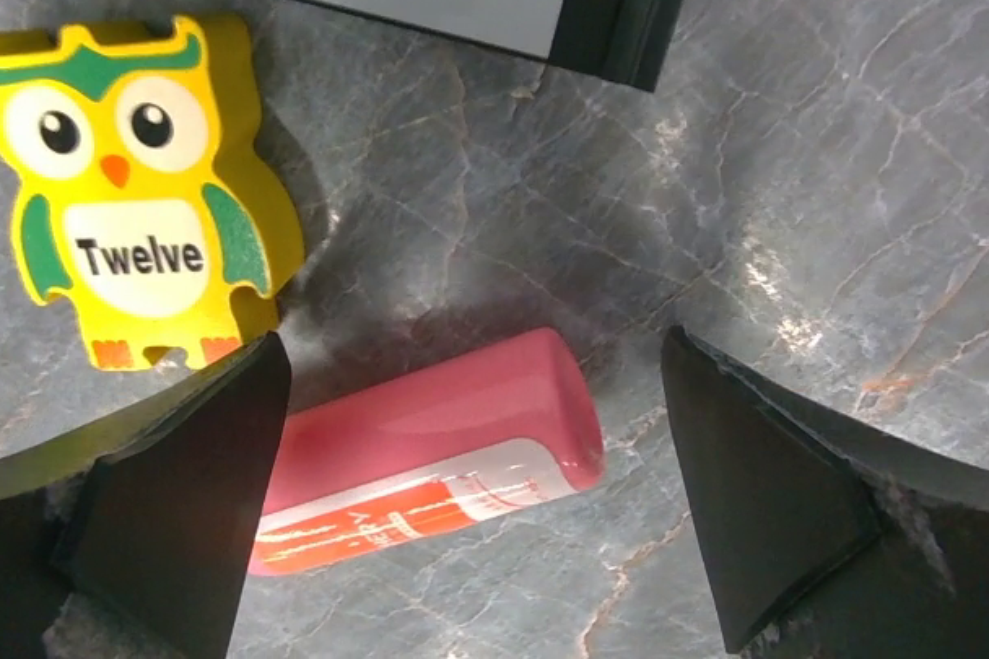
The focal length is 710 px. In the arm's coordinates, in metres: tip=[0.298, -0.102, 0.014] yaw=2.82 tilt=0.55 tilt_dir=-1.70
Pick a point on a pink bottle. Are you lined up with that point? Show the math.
Pink bottle: at (467, 440)
Where the gripper would land: (473, 349)
Gap right in the image ≈ 0.002 m
Gap up in the image ≈ -0.008 m
Image right, in the arm's axes = (cos(yaw), sin(yaw)) = (cos(2.82), sin(2.82)) = (-0.949, 0.316)
Image up, in the arm's axes = (-sin(yaw), cos(yaw)) = (-0.316, -0.949)
Move = gap right × image right + gap up × image up = 0.002 × (-0.949, 0.316) + (-0.008) × (-0.316, -0.949) = (0.001, 0.008) m
Goal = tip + move = (0.298, -0.102) + (0.001, 0.008) = (0.299, -0.094) m
Length of the move = √(0.001² + 0.008²) = 0.008 m
Lined up (within 0.02 m)? 0.008 < 0.02, so yes
